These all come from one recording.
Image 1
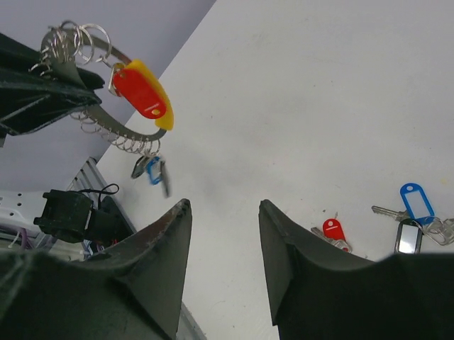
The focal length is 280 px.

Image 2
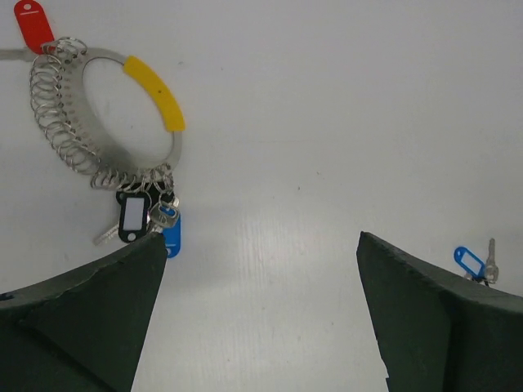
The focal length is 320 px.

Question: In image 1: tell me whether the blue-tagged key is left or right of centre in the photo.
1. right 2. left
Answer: 1.

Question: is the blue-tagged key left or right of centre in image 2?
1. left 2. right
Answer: 2.

